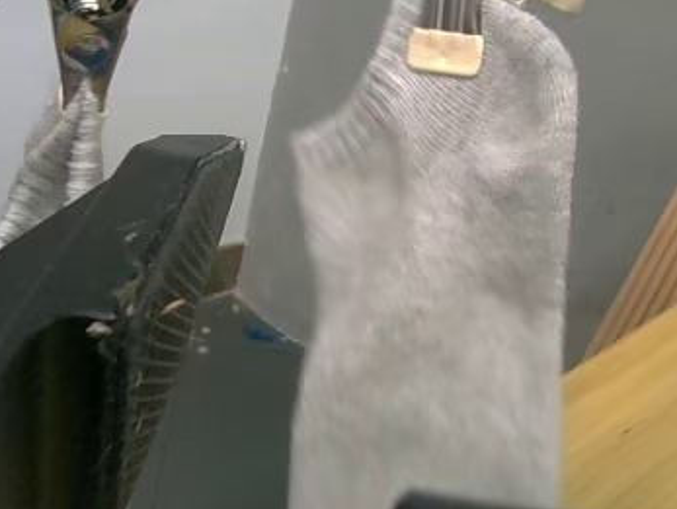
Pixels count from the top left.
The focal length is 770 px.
**What's the distance from my viewpoint to the surface at 157,178 (centimeters)?**
8.3 centimeters

**Next: depth of the surface at 625,467 minus depth of the surface at 51,389. (in centimeters)**
36.0 centimeters

**Please tell me the depth of the surface at 41,252 as seen from the camera. (in centimeters)**
7.2 centimeters

**Depth to the surface at 51,250, please. (in centimeters)**
7.3 centimeters

**What depth would a depth sensor at the camera report for the surface at 149,375 (centimeters)?**
7.5 centimeters

